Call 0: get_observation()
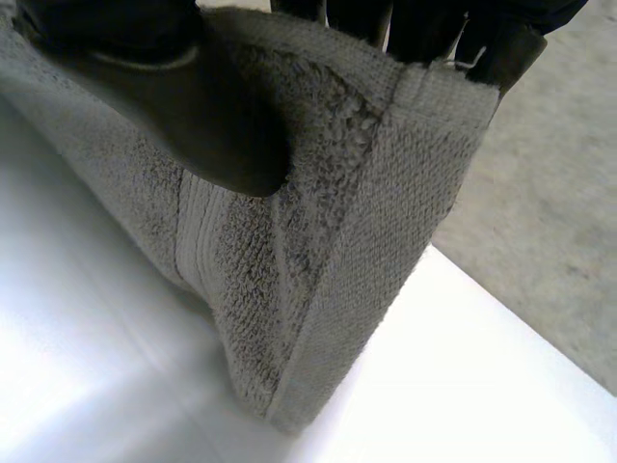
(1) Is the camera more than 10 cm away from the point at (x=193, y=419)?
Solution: yes
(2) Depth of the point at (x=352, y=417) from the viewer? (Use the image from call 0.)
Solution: Roughly 23.7 cm.
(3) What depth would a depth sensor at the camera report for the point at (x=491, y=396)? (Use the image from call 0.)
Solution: Its depth is about 35.2 cm.
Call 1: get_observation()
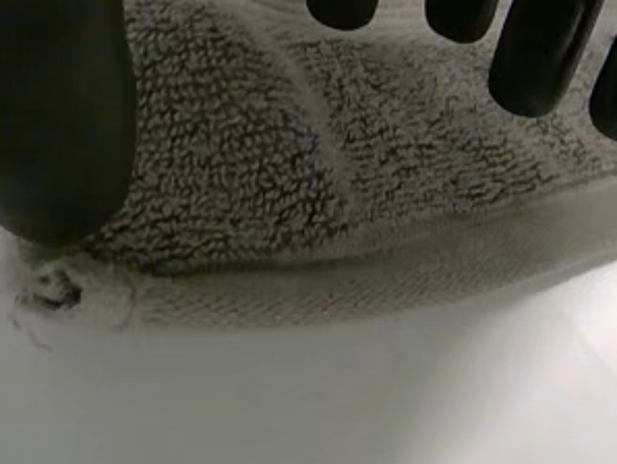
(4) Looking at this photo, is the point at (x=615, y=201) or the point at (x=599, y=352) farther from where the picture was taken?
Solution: The point at (x=615, y=201) is farther.
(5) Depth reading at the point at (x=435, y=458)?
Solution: 13.2 cm, roughly.
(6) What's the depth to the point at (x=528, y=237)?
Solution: I'd estimate 16.9 cm.
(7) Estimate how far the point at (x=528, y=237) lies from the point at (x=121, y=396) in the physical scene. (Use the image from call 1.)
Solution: Looks like 9.2 cm.
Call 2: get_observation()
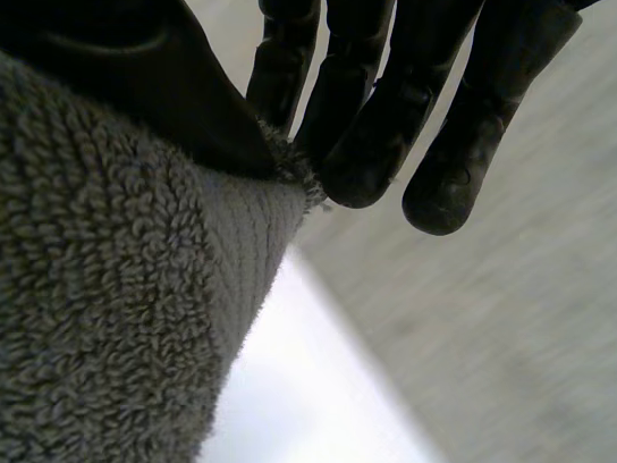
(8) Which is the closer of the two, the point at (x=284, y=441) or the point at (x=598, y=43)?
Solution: The point at (x=284, y=441) sits closer.
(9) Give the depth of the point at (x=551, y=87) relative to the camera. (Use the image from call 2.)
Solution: I'd say 52.8 cm.
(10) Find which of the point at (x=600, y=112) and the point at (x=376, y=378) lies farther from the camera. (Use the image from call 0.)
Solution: The point at (x=600, y=112) is farther.
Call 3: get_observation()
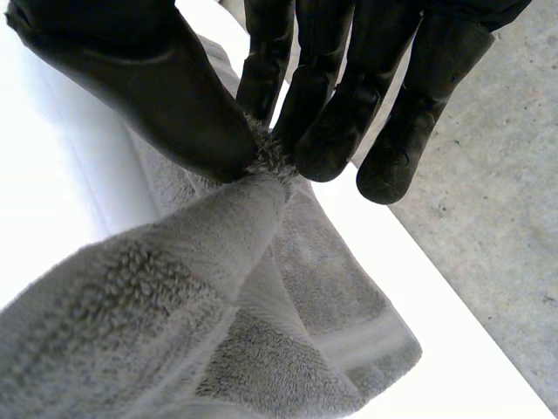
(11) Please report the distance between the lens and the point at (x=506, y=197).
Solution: Approximately 54.9 cm.
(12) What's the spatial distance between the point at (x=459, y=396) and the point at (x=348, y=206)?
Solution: Roughly 29.0 cm in a straight line.
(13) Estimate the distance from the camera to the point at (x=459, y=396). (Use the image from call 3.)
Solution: I'd estimate 38.5 cm.
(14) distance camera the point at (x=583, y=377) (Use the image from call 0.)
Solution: Somewhere near 53.7 cm.
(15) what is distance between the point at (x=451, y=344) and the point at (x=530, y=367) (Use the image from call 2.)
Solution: Looks like 9.2 cm.
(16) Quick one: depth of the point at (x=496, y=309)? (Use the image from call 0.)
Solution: The camera is 56.7 cm from the point at (x=496, y=309).
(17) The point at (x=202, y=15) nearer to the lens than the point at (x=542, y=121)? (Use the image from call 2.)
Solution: no
